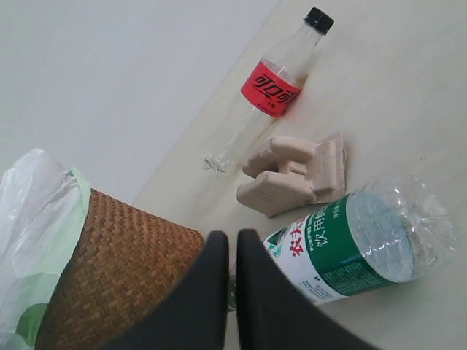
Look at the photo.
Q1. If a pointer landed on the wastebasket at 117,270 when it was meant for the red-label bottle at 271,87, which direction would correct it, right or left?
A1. Right

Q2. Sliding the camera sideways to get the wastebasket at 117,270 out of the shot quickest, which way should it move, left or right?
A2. Right

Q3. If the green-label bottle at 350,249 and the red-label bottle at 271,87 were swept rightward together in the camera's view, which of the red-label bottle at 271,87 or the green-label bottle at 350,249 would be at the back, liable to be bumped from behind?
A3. The red-label bottle

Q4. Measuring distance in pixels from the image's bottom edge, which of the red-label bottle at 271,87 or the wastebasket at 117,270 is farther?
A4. The red-label bottle

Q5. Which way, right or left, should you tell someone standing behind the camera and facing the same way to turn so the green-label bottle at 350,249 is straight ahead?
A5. Right

